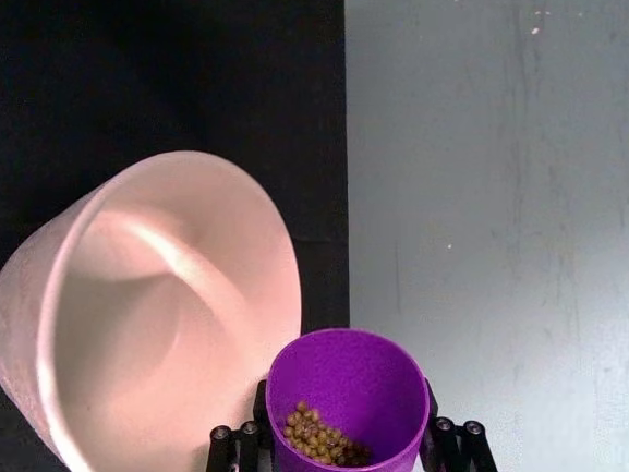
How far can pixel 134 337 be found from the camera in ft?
0.705

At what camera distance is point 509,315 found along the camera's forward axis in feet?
2.130

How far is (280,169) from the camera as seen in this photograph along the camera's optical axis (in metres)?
0.356

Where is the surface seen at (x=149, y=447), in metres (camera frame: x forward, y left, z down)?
(0.182, 0.071, 0.091)

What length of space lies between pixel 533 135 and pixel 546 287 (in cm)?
22.8

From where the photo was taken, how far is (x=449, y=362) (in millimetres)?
691

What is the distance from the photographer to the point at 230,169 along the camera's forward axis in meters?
0.185

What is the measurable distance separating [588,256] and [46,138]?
0.657 meters

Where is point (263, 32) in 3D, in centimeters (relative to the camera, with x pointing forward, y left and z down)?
(34.4, 4.1, -16.4)

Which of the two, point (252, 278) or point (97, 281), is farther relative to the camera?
point (252, 278)

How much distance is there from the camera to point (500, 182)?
66.4 centimetres

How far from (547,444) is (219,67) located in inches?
26.17

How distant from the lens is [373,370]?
0.163 metres

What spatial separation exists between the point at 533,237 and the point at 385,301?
25.7 cm

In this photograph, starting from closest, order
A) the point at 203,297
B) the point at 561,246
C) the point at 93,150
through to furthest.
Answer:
the point at 93,150
the point at 203,297
the point at 561,246

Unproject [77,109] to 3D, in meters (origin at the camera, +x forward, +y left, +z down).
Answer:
(0.208, 0.116, -0.062)

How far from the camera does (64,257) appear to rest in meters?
0.122

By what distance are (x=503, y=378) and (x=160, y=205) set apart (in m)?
0.619

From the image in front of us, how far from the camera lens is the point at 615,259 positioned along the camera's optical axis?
58.8 cm

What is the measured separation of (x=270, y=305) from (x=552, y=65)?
24.72 inches

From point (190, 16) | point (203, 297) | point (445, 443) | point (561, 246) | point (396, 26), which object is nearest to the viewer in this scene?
point (445, 443)

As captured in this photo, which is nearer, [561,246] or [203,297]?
[203,297]
